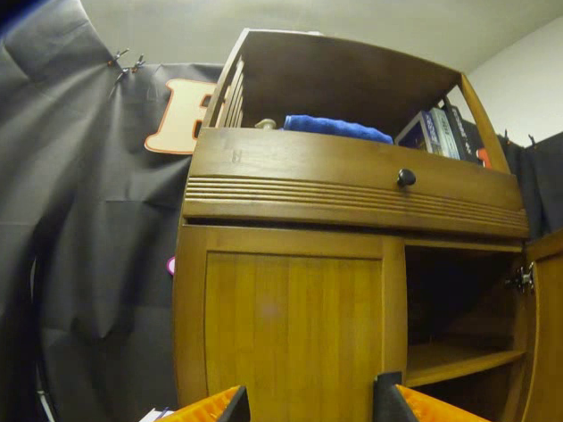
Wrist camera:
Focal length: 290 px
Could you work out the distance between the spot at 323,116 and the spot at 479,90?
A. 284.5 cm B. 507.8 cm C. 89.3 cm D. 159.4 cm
D
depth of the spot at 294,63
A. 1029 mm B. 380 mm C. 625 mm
C
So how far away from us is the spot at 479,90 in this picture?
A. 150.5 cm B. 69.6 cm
A
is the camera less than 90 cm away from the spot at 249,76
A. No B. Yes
B
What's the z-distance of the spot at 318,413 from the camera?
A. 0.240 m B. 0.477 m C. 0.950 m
A
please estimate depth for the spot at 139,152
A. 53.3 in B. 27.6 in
B
